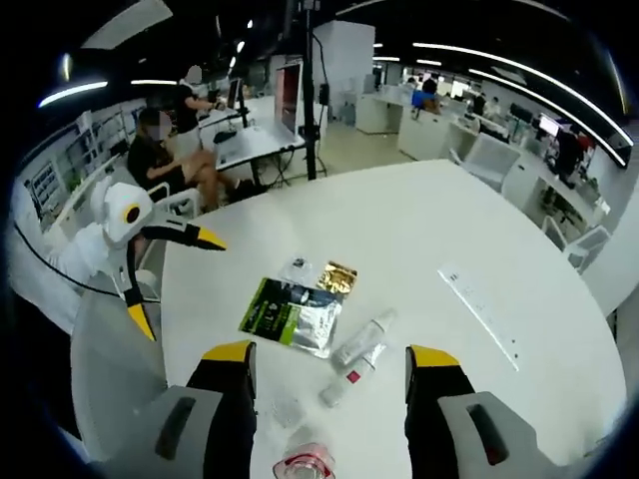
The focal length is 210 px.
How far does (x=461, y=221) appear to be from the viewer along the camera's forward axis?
0.532m

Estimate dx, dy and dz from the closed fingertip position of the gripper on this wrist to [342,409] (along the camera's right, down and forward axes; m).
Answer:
(0.003, 0.173, 0.108)

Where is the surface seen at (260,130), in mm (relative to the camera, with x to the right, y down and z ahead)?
(-277, -453, 678)

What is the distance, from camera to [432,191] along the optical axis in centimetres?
63.5

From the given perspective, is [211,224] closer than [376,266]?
No

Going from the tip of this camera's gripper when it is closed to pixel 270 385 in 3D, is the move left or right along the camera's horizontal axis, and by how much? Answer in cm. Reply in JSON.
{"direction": "left", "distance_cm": 10.5}

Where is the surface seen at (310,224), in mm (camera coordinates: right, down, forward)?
(-55, -60, 503)

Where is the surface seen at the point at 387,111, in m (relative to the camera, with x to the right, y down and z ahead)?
(1.010, -2.530, 3.183)

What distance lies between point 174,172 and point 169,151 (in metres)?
0.423

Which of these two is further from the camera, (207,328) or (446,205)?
(446,205)

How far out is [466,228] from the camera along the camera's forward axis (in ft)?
1.676

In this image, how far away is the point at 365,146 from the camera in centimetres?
299.7

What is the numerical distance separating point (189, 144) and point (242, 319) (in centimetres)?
205.8

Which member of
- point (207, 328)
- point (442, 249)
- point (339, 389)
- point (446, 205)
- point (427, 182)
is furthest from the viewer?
point (427, 182)

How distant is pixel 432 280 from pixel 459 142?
251.3 centimetres

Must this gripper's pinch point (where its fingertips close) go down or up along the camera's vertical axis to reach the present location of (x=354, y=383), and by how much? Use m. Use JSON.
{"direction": "down", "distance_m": 0.126}

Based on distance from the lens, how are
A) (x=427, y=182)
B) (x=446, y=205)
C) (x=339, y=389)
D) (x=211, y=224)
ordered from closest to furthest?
(x=339, y=389)
(x=211, y=224)
(x=446, y=205)
(x=427, y=182)

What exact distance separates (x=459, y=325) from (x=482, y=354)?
3.04 inches

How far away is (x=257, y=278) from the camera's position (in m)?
0.391

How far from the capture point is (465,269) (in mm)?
409

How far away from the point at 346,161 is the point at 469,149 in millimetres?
1593

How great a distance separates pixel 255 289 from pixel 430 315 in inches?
12.93

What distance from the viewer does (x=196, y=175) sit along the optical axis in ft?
4.179

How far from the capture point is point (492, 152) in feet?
3.715

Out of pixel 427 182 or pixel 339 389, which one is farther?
pixel 427 182

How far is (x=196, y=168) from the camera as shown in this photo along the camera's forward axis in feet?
4.139

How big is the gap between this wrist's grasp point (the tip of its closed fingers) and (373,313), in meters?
0.234
